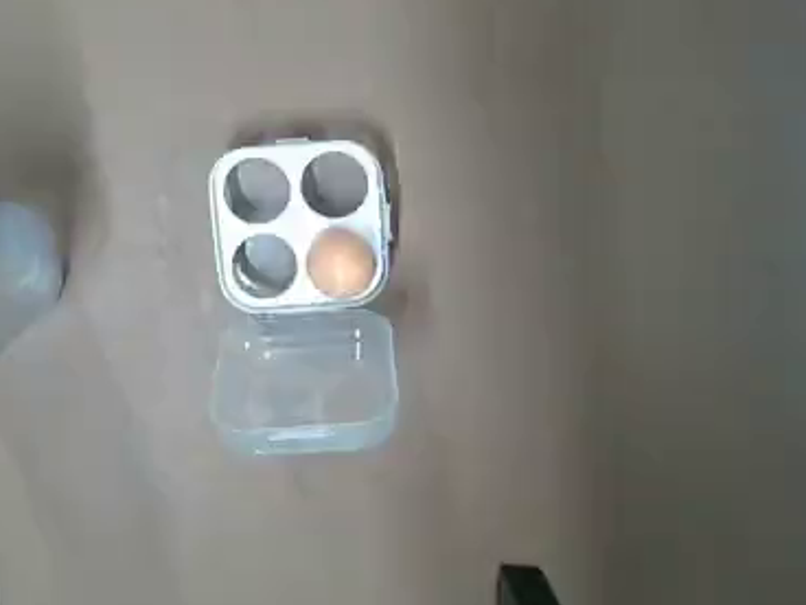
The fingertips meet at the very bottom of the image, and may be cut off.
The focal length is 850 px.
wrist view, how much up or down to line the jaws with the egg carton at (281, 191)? up by 7.1 centimetres
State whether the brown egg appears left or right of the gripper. right
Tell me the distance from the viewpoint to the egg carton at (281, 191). 52.4 centimetres
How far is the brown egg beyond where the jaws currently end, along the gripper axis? 35.9 centimetres
